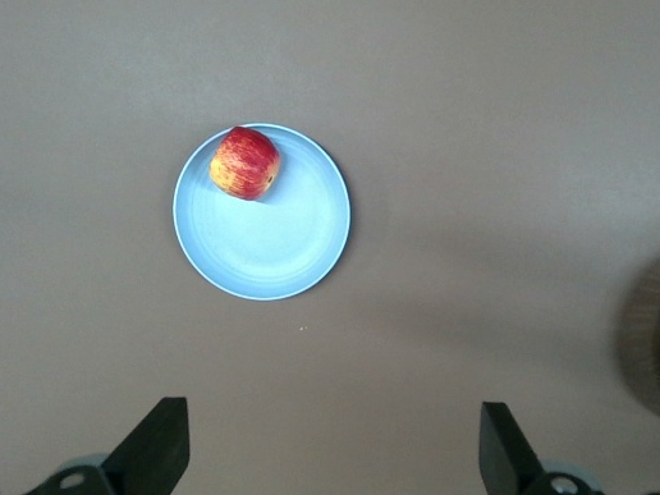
With fingers that open to 200 mm, is the apple too wide for the gripper to close around it? (yes/no)
No.
the move from the apple @ (x=243, y=168) to the blue plate @ (x=269, y=247) in camera left/right, up/down, forward/back? Measure in mm. Roughly is fine.
Right 11 mm, then down 81 mm, then forward 80 mm.
